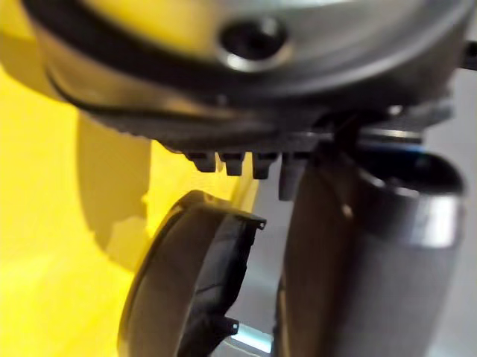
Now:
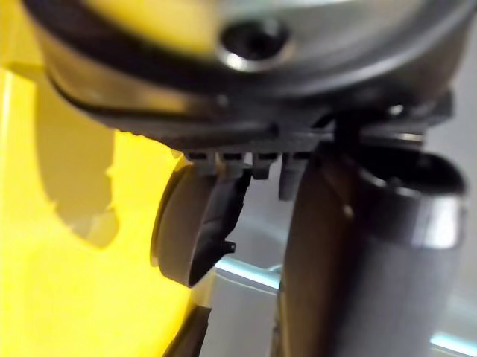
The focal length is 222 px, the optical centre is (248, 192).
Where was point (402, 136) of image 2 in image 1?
moved
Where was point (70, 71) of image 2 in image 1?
on the gripper
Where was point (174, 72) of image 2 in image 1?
on the gripper
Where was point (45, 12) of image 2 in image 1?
on the gripper
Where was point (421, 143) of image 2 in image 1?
on the gripper
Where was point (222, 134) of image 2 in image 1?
on the gripper
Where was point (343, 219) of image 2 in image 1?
on the gripper
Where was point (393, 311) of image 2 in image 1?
moved
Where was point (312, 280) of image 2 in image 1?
on the gripper
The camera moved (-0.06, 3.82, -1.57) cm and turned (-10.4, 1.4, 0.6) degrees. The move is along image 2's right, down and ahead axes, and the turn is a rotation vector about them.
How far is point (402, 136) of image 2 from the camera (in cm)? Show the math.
Same point in image 1: it moved, so can't triangulate
Depth ≈ 5.0 cm
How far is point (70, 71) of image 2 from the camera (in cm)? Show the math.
Same point in image 1: it moves with the camera, so can't triangulate
Depth ≈ 4.7 cm
